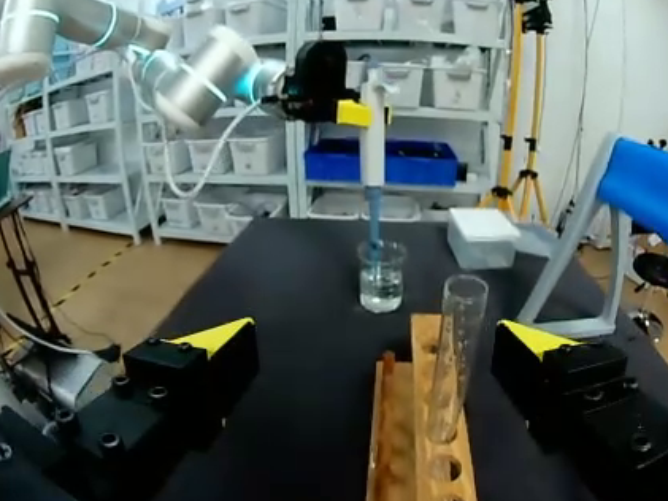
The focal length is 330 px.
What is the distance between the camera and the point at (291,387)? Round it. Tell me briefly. Around 0.3 meters.
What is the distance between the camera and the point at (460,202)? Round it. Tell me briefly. Approximately 2.2 meters.
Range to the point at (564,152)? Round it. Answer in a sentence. It's about 2.0 meters away.
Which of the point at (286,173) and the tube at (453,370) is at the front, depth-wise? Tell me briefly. Should be the tube at (453,370).
